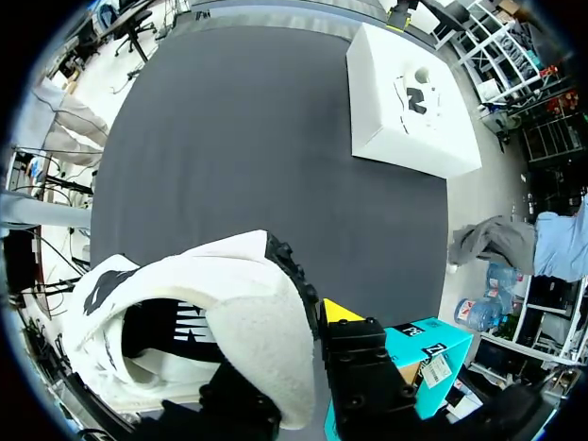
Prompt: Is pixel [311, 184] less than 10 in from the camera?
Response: nope

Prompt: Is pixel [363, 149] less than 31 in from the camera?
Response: yep

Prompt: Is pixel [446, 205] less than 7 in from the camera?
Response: nope

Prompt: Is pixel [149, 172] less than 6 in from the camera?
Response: nope

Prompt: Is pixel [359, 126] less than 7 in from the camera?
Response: nope

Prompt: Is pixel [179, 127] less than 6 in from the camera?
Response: nope

